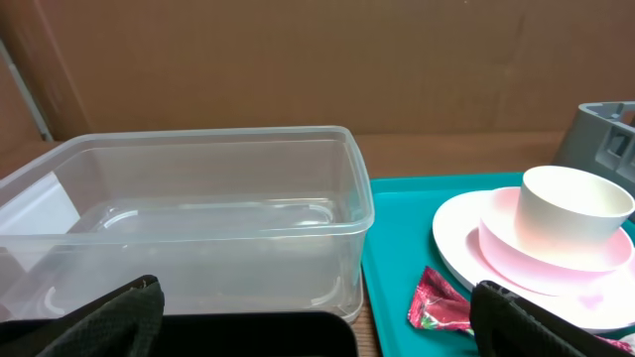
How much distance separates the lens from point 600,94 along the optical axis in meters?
0.582

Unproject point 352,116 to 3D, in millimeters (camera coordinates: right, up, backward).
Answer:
(64, 118, -602)

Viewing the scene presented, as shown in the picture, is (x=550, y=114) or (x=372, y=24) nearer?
(x=372, y=24)

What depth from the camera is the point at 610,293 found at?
0.898 ft

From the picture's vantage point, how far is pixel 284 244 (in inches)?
9.41

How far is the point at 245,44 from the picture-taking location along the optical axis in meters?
0.541

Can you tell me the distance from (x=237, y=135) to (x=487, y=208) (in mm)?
277

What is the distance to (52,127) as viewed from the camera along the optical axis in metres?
0.613

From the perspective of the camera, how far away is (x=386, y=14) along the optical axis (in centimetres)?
51.8

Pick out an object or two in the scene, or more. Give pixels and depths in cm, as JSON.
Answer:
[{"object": "wrapper", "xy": [436, 303], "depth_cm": 26.9}, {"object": "pale pink bowl", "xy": [556, 252], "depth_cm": 26.4}]

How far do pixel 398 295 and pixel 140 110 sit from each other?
556 mm

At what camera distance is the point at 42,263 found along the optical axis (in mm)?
244

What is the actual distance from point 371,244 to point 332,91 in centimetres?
32.5

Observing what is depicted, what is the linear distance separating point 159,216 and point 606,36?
29.54 inches

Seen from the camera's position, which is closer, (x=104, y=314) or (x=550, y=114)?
(x=104, y=314)

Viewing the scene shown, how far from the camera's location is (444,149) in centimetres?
54.8

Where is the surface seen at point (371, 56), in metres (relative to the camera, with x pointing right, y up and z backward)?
(0.091, 0.211, -0.549)

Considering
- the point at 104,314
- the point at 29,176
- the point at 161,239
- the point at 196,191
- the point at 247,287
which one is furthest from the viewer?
the point at 196,191
